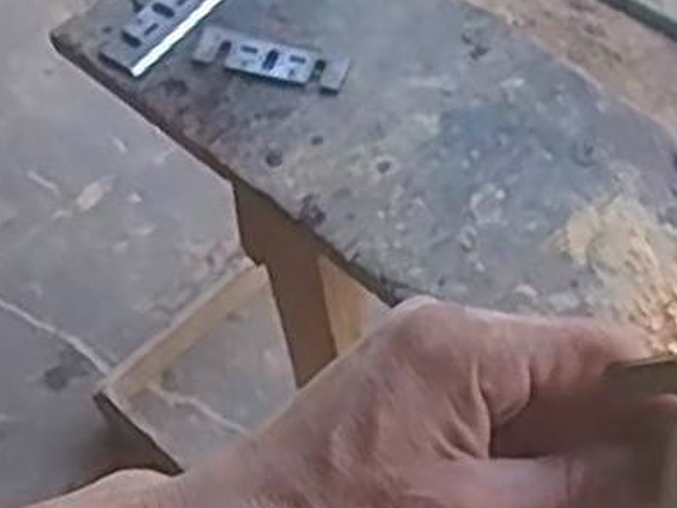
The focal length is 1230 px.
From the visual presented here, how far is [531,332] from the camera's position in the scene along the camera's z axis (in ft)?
1.107

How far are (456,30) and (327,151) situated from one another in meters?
0.102

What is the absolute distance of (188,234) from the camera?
3.626ft

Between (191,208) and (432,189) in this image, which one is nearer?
(432,189)

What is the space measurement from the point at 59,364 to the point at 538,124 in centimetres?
55.1

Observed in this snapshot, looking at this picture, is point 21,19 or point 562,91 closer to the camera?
point 562,91

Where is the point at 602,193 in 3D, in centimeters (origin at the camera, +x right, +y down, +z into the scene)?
(12.8, -3.0, 59.6)

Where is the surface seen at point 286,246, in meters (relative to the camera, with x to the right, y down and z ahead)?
(-0.028, -0.004, 0.670)

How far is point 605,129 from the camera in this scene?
0.616m

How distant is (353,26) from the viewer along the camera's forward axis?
0.667 m

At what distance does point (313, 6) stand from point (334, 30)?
0.068ft

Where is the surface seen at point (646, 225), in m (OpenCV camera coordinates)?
(0.148, -0.014, 0.585)

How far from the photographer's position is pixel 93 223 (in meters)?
1.126

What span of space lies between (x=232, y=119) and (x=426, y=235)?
0.121 m

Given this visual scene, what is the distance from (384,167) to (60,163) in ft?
2.022

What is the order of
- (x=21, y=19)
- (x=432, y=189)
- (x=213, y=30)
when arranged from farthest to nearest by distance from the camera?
1. (x=21, y=19)
2. (x=213, y=30)
3. (x=432, y=189)

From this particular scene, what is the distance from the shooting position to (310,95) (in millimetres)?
641

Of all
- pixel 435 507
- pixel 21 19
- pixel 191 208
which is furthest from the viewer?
pixel 21 19

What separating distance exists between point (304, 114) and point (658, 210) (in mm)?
184

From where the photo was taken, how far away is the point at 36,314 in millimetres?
1069

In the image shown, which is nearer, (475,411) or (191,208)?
(475,411)

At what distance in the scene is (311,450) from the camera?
0.330 meters

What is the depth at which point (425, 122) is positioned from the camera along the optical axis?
626mm
